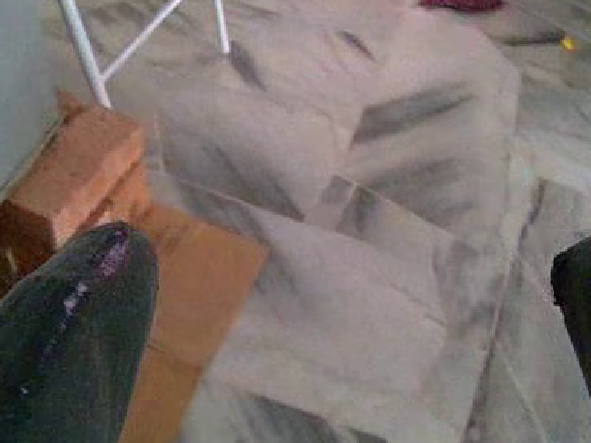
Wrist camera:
what depth is the floor at (431, 213) at
Roughly is fine.
=> 1153 mm
is the spot at (306, 428) more distant from the lens than the spot at (500, 303)
=> no
For this image, determine the depth of the spot at (49, 248). Roughly is fine.
=> 820 mm
Compute the depth of the spot at (196, 430) in camera coordinates. Roughly is fine.
=> 845 mm
Which one is more distant from the lens: the spot at (202, 370) or the spot at (45, 417)?
=> the spot at (202, 370)
distance camera the spot at (258, 442)
Roughly is fine.
=> 848 mm
How far is it from the spot at (306, 428) over to the floor at (431, 213)? Roughly is fine.
=> 480 mm
